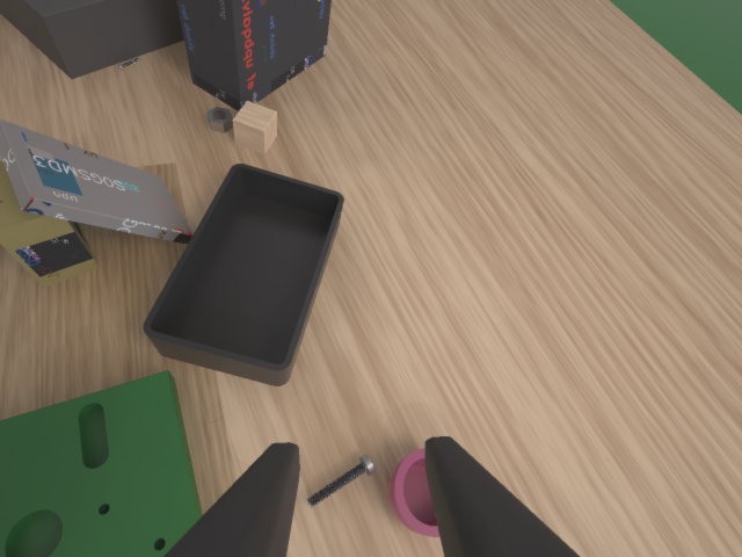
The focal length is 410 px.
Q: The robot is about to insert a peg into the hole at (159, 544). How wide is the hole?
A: 0.2 inches
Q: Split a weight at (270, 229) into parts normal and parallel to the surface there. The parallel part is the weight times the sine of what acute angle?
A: 0°
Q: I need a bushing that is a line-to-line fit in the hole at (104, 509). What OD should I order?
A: 0.2 inches
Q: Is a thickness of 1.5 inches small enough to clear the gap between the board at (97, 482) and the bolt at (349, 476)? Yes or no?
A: yes
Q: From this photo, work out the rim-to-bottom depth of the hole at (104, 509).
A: 0.4 inches
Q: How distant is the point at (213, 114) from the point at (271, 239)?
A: 5.4 inches
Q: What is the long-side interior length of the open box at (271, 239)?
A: 5.2 inches
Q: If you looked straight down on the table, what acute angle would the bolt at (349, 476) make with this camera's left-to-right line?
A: 32°
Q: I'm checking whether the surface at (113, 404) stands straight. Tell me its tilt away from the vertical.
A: 90°
